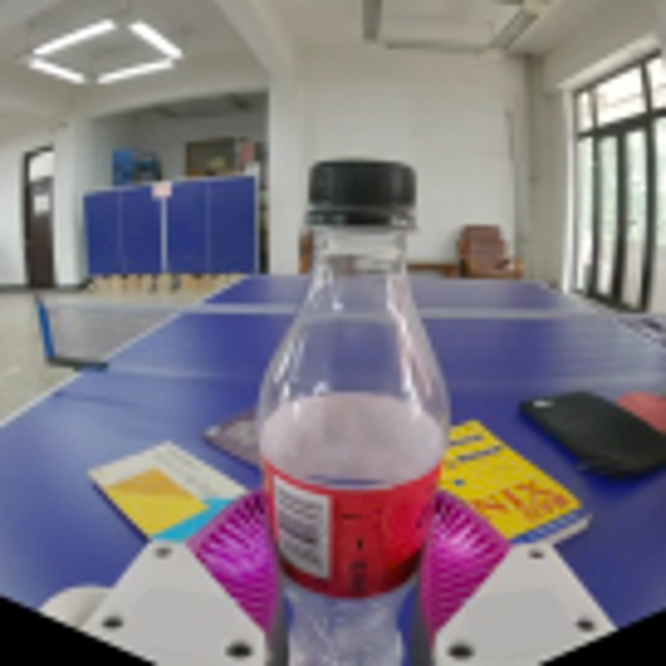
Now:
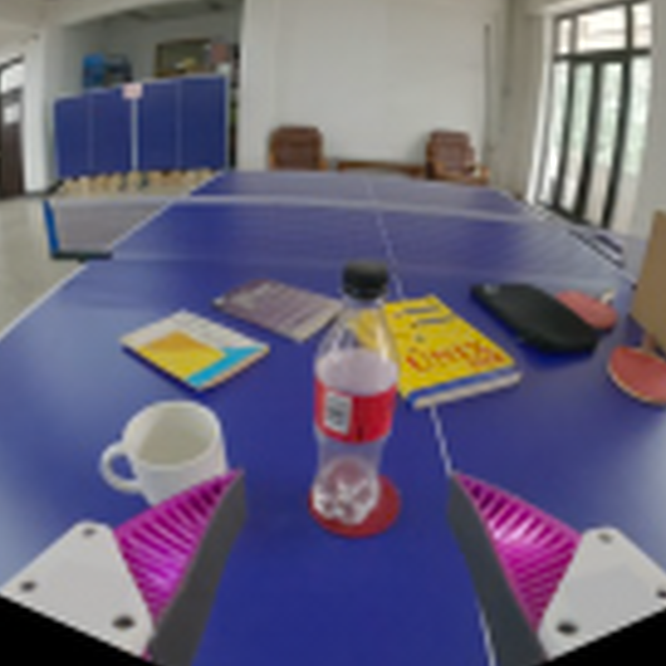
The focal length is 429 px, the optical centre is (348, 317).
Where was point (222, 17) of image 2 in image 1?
[249, 116]
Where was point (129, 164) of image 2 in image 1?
[159, 265]
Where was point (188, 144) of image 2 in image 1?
[218, 247]
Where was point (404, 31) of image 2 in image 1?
[427, 124]
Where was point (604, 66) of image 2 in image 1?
[627, 135]
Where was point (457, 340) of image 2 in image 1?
[507, 481]
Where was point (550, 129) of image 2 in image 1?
[580, 212]
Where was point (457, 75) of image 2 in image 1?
[484, 166]
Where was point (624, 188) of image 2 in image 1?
[658, 263]
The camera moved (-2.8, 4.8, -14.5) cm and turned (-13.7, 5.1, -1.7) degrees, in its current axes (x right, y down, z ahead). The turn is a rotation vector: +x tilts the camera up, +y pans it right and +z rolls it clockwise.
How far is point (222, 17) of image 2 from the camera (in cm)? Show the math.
Match in image 1: (249, 116)
Lens distortion: too large to triangulate
Depth ~ 645.4 cm
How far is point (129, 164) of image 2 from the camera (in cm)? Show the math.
Match in image 1: (159, 265)
Lens distortion: too large to triangulate
Depth ~ 554.8 cm
